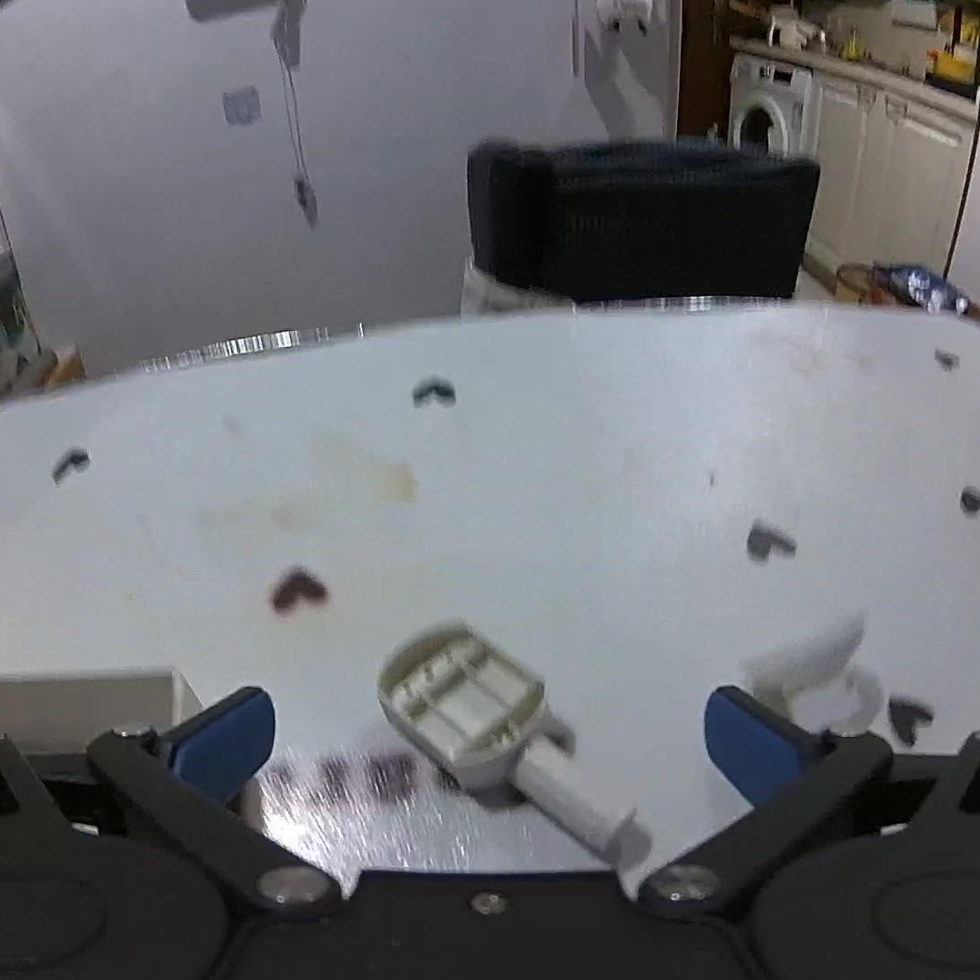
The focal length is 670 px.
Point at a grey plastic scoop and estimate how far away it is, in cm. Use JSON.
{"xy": [481, 716], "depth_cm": 23.6}
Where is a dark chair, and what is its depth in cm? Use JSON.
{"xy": [637, 214], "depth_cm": 58.2}
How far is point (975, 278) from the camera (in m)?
1.39
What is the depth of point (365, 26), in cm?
75.3
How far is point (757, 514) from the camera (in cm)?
33.2
